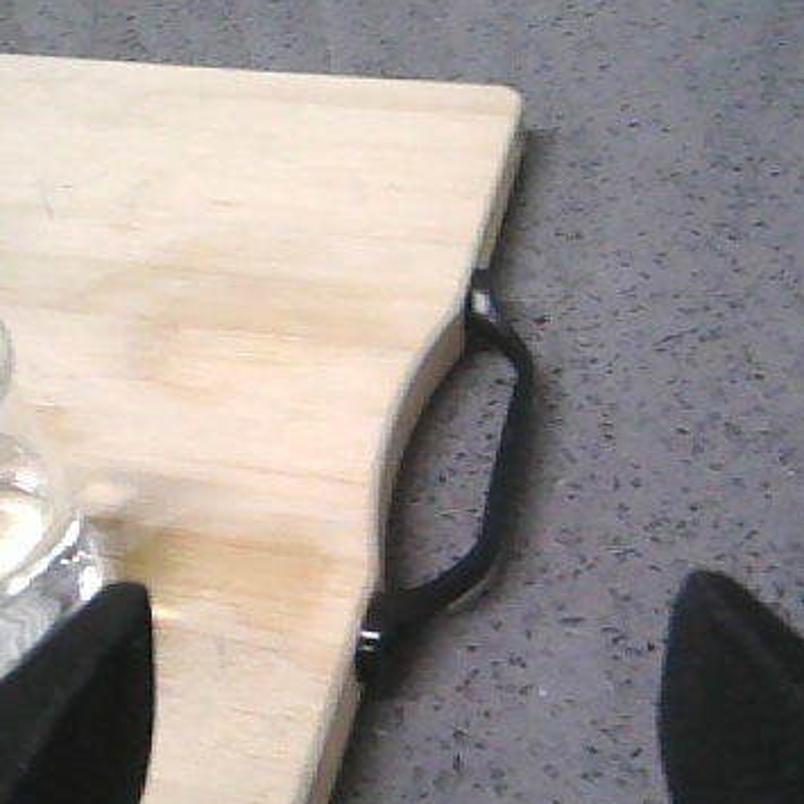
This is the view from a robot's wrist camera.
> What's the depth of the black handle at (x=399, y=610) in this frame? Round it. Don't use digits.
twenty-one centimetres
